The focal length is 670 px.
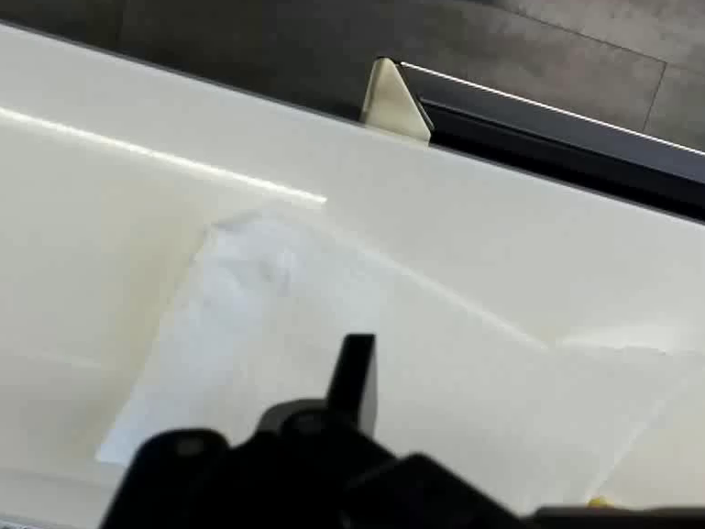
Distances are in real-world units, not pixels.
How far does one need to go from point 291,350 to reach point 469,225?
127mm

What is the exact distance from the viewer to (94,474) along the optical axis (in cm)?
42.1

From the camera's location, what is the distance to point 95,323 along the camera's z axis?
1.314 feet

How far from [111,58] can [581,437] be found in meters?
0.345

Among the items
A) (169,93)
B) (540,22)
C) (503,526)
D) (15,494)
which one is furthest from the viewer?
(540,22)

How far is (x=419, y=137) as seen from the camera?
17.03 inches

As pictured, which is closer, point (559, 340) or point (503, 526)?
point (503, 526)

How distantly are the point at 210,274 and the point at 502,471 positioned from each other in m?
0.214

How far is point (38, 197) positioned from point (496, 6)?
117.0 centimetres

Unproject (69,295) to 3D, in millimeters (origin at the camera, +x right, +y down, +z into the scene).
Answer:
(-157, 18, 398)

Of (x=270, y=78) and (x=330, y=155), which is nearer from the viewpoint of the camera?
(x=330, y=155)

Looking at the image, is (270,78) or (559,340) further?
(270,78)

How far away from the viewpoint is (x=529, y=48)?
136.4 centimetres

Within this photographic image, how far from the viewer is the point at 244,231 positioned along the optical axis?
15.13 inches

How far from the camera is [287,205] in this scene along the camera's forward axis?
0.382 meters

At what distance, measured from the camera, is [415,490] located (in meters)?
0.089

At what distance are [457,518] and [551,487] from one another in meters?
0.365

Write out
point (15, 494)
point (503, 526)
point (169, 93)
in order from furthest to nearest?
point (15, 494)
point (169, 93)
point (503, 526)

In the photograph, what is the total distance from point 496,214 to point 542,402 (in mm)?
120

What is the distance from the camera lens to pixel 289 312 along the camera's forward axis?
0.394 metres

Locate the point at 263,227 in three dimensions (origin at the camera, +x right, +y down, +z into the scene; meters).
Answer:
(-0.049, -0.020, 0.384)

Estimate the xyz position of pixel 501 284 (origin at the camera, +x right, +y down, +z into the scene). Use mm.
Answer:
(87, 12, 388)

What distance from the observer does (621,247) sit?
1.253 feet
